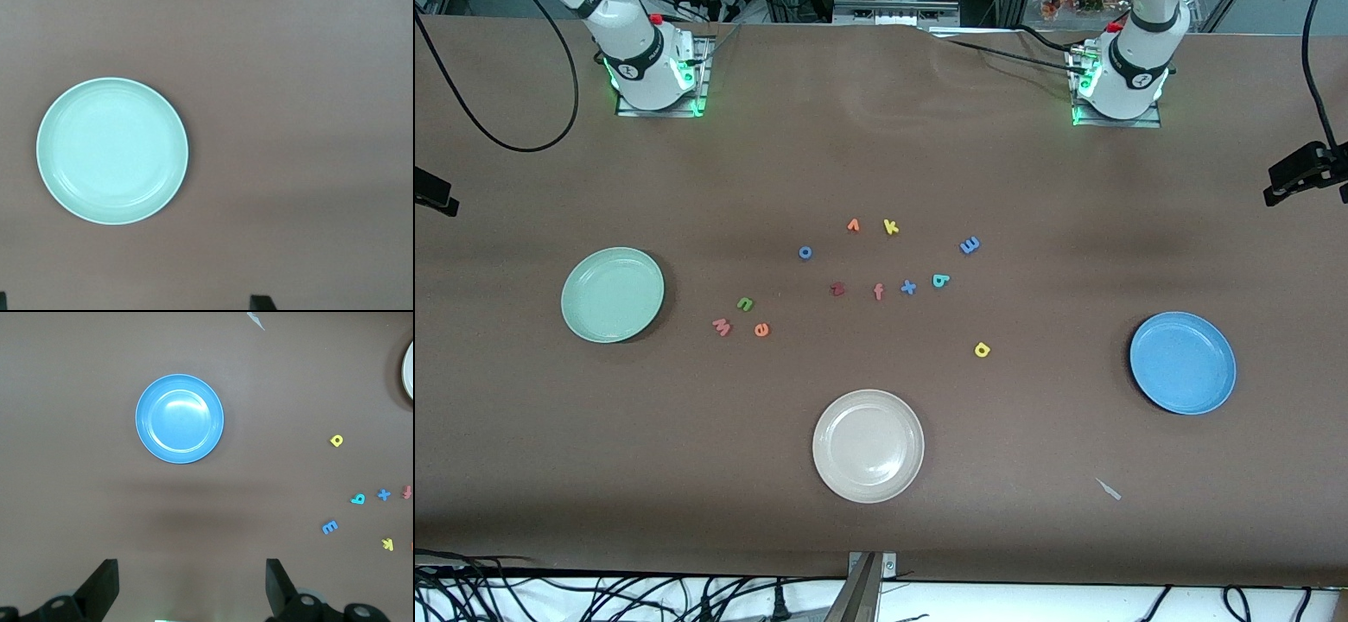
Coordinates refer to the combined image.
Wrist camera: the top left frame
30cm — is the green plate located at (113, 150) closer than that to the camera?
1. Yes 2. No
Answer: 2
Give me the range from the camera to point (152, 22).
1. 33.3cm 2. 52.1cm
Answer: 2
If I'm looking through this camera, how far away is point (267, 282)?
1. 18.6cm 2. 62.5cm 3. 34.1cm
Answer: 2
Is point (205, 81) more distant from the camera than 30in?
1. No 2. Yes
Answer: 1
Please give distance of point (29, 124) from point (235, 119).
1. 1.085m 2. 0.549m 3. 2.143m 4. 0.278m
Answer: 4
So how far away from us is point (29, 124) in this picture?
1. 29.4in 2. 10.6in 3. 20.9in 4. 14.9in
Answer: 3
